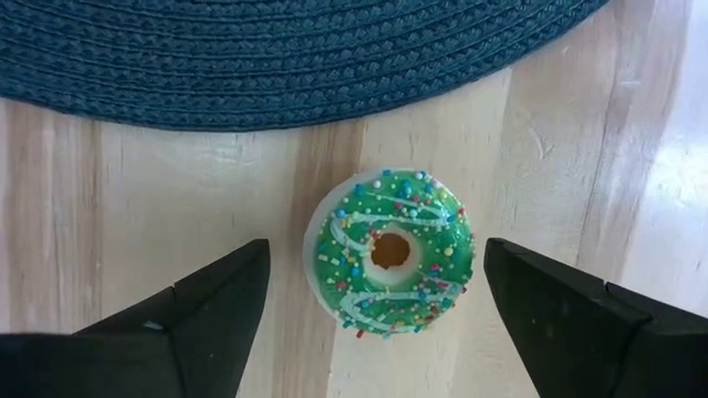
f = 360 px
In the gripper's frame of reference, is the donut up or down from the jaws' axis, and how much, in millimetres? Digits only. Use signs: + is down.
-5
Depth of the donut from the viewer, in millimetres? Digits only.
106
